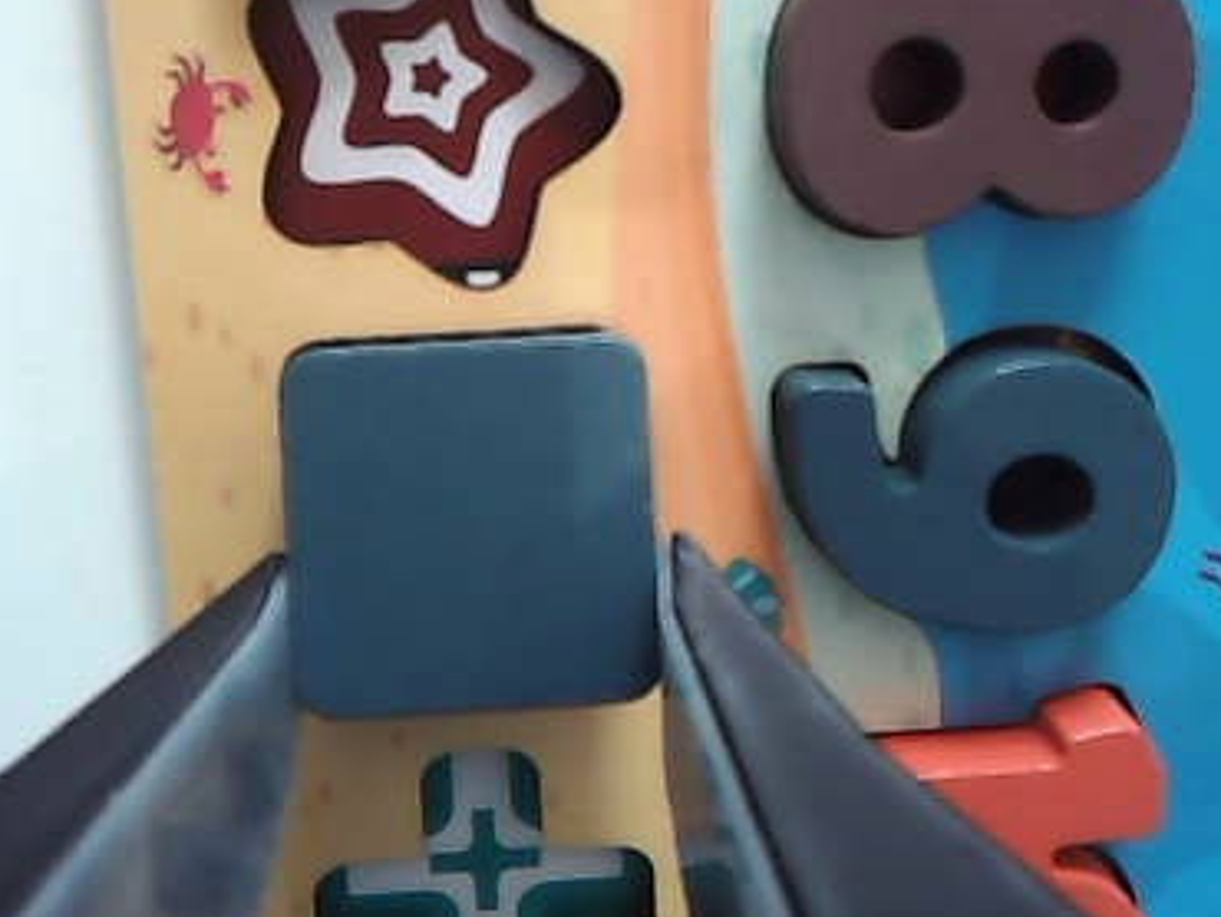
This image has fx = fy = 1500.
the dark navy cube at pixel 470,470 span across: 28 millimeters
